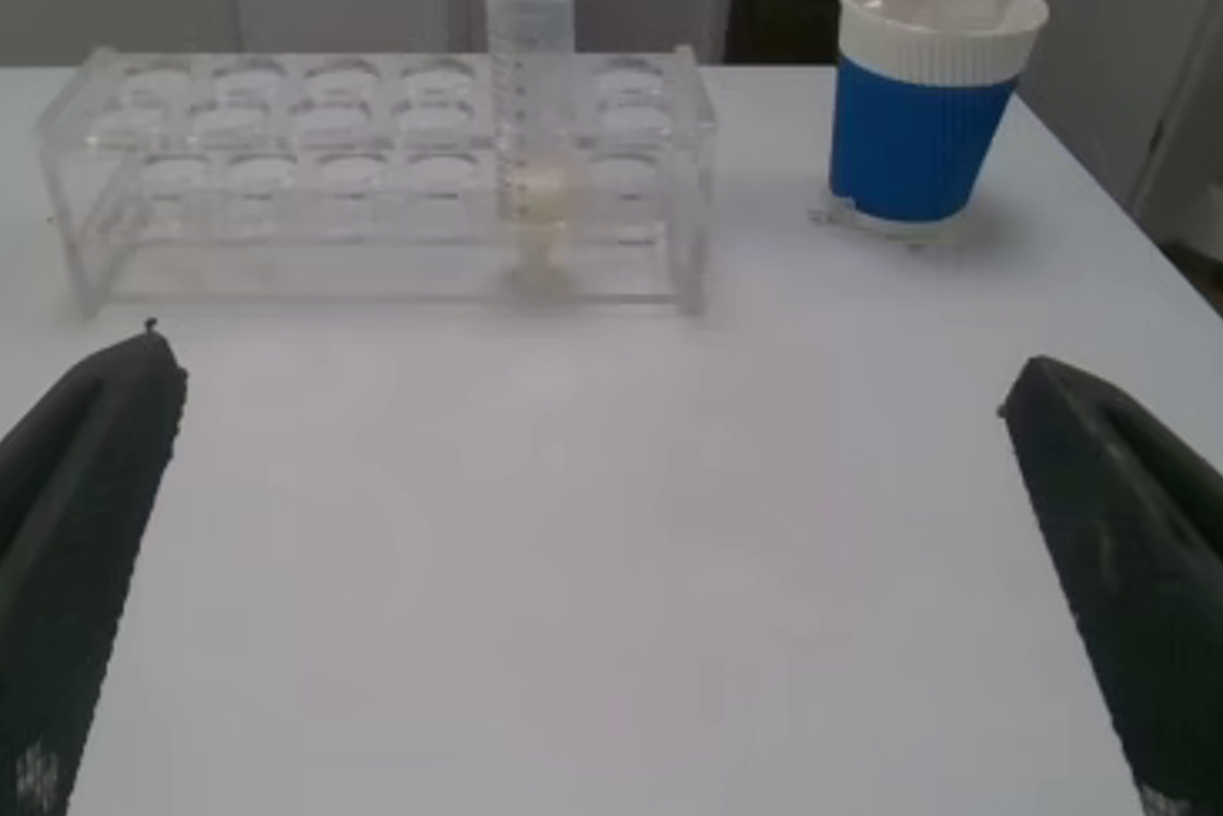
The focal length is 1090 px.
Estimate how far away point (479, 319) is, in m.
0.408
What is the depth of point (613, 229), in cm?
41.1
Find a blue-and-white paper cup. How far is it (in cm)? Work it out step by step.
Pixel: (930, 71)
Endpoints: (837, 96), (1004, 105)
Size in pixels = √((1004 − 837)² + (105 − 96)²) = 167 px
Actual size ≈ 6.3 cm
Depth = focal length × actual size / size in pixels = 1090 × 6.3 / 167 = 41.1 cm
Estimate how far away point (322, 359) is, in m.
0.390
